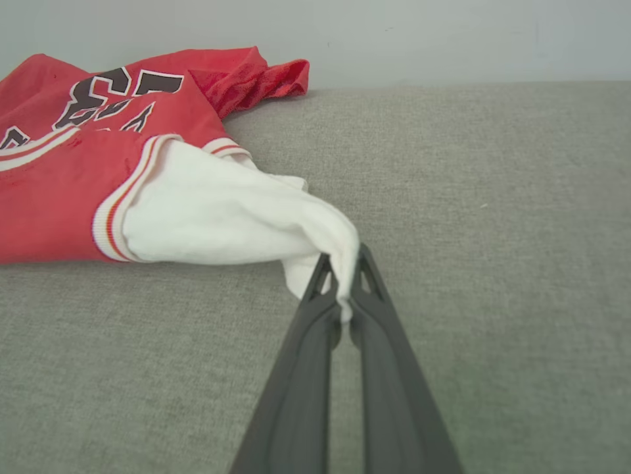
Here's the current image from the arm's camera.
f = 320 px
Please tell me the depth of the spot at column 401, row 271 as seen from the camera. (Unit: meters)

0.143

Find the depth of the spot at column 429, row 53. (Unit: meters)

0.357

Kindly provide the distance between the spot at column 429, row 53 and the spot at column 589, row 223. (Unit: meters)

0.298

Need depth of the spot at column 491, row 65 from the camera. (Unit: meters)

0.353

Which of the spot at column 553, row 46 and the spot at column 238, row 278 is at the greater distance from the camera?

spot at column 553, row 46

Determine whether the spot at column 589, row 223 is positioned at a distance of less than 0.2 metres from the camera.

Yes

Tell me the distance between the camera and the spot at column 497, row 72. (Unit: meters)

0.359

